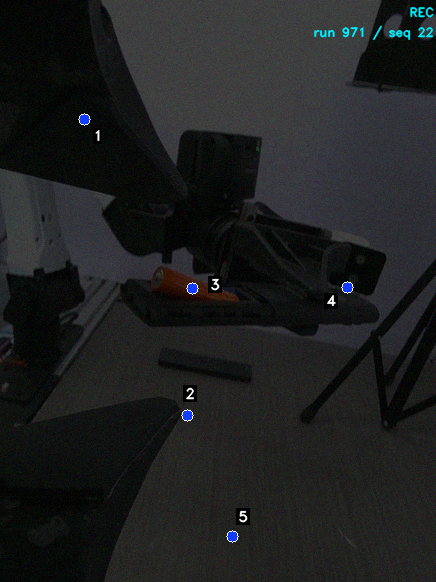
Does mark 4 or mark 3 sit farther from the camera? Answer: Mark 4.
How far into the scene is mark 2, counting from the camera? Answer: ~526 mm.
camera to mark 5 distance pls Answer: ~376 mm.
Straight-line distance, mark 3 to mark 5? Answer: ~325 mm.
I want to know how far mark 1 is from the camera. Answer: ~86 mm.
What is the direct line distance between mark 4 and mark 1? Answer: ~301 mm.
